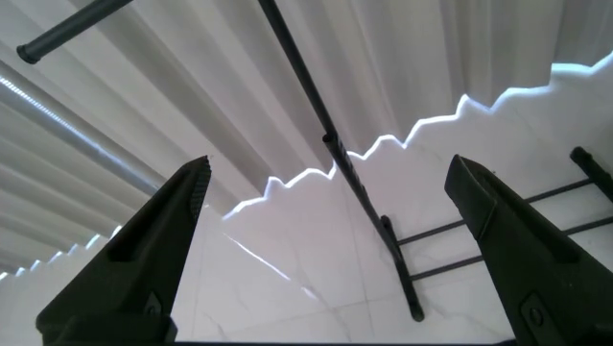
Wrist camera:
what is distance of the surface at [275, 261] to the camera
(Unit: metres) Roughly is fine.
1.32m.
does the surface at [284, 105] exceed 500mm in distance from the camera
Yes.
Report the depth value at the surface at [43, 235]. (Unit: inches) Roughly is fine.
63in.
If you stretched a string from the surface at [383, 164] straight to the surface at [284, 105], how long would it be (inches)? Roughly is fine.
21in.
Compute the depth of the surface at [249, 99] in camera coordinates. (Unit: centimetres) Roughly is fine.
108cm.
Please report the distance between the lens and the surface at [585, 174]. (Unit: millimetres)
1050mm.
